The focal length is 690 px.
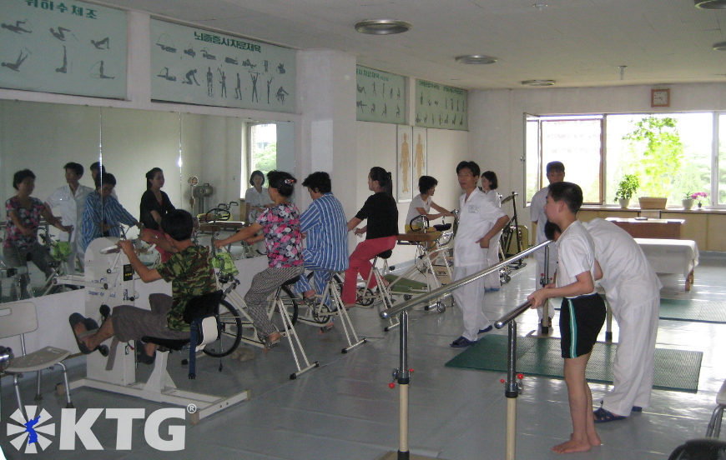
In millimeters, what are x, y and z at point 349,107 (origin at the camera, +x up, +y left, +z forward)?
(1449, 163, 8125)

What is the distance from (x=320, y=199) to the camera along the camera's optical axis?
5.84 meters

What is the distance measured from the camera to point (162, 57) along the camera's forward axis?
6.07m

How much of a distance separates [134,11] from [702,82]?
31.5ft

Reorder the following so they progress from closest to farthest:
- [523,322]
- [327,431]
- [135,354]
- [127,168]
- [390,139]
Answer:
[327,431], [135,354], [127,168], [523,322], [390,139]

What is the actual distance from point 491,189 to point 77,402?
591 cm

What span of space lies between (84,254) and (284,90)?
11.2ft

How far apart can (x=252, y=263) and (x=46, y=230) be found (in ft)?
8.43

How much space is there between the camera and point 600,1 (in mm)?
5578

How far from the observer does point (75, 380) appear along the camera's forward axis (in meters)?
4.87

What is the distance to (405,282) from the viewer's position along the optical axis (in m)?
7.61

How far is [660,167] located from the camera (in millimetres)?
12336

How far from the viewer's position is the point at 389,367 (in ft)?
17.5

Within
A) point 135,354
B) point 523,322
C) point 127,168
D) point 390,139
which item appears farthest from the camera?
point 390,139

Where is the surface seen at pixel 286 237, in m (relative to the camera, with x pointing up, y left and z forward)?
(-0.06, 0.61, 5.45)

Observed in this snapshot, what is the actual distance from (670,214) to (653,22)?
6284 mm

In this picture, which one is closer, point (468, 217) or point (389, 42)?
point (468, 217)

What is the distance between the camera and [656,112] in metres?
12.0

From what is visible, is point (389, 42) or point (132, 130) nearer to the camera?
point (132, 130)

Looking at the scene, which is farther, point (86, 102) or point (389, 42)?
point (389, 42)

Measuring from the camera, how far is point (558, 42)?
7516 millimetres

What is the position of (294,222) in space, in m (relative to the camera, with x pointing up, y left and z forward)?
(0.06, 0.55, 5.51)

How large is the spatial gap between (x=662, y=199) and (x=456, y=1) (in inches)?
314
